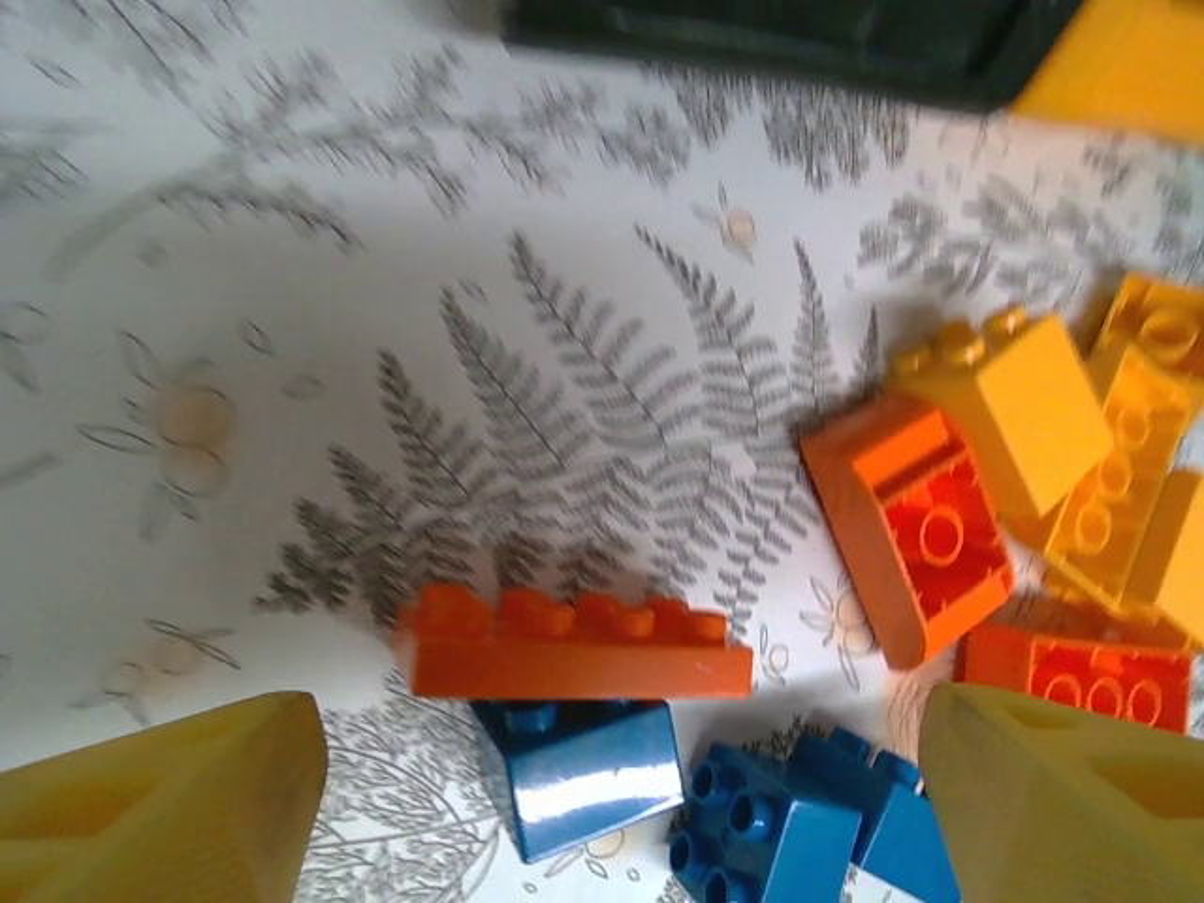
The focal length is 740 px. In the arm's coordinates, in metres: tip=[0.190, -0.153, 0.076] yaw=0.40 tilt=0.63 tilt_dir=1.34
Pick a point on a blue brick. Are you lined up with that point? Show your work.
Blue brick: at (574, 772)
Going straight down, the gripper lands at: (543, 663)
Offset right in the picture ≈ 0.007 m
Offset up in the picture ≈ -0.020 m
Picture right, in the arm's axes = (cos(yaw), sin(yaw)) = (cos(0.40), sin(0.40)) = (0.921, 0.389)
Picture up, in the arm's axes = (-sin(yaw), cos(yaw)) = (-0.389, 0.921)
Move = offset right · picture right + offset up · picture up = 0.007 · (0.921, 0.389) + (-0.020) · (-0.389, 0.921) = (0.014, -0.016) m
New position = tip + move = (0.190, -0.153) + (0.014, -0.016) = (0.204, -0.169) m
Distance to move = √(0.014² + (-0.016)²) = 0.021 m
Lined up (within 0.02 m)? 0.021 ≥ 0.02, so no
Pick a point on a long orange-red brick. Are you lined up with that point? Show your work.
Long orange-red brick: at (574, 646)
Going straight down, the gripper lands at: (543, 663)
Offset right in the picture ≈ 0.005 m
Offset up in the picture ≈ 0.002 m
Picture right, in the arm's axes = (cos(yaw), sin(yaw)) = (cos(0.40), sin(0.40)) = (0.921, 0.389)
Picture up, in the arm's axes = (-sin(yaw), cos(yaw)) = (-0.389, 0.921)
Move = offset right · picture right + offset up · picture up = 0.005 · (0.921, 0.389) + 0.002 · (-0.389, 0.921) = (0.004, 0.004) m
New position = tip + move = (0.190, -0.153) + (0.004, 0.004) = (0.194, -0.149) m
Distance to move = √(0.004² + 0.004²) = 0.006 m
Lined up (within 0.02 m)? 0.006 < 0.02, so yes
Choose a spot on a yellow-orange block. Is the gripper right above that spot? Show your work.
Yellow-orange block: at (998, 405)
Going straight down, the gripper lands at: (543, 663)
Offset right in the picture ≈ 0.107 m
Offset up in the picture ≈ 0.046 m
Picture right, in the arm's axes = (cos(yaw), sin(yaw)) = (cos(0.40), sin(0.40)) = (0.921, 0.389)
Picture up, in the arm's axes = (-sin(yaw), cos(yaw)) = (-0.389, 0.921)
Move = offset right · picture right + offset up · picture up = 0.107 · (0.921, 0.389) + 0.046 · (-0.389, 0.921) = (0.081, 0.084) m
New position = tip + move = (0.190, -0.153) + (0.081, 0.084) = (0.271, -0.069) m
Distance to move = √(0.081² + 0.084²) = 0.117 m
Lined up (within 0.02 m)? 0.117 ≥ 0.02, so no
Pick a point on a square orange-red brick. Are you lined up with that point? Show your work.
Square orange-red brick: at (913, 527)
Going straight down, the gripper lands at: (543, 663)
Offset right in the picture ≈ 0.092 m
Offset up in the picture ≈ 0.018 m
Picture right, in the arm's axes = (cos(yaw), sin(yaw)) = (cos(0.40), sin(0.40)) = (0.921, 0.389)
Picture up, in the arm's axes = (-sin(yaw), cos(yaw)) = (-0.389, 0.921)
Move = offset right · picture right + offset up · picture up = 0.092 · (0.921, 0.389) + 0.018 · (-0.389, 0.921) = (0.078, 0.052) m
New position = tip + move = (0.190, -0.153) + (0.078, 0.052) = (0.268, -0.101) m
Distance to move = √(0.078² + 0.052²) = 0.094 m
Lined up (within 0.02 m)? 0.094 ≥ 0.02, so no
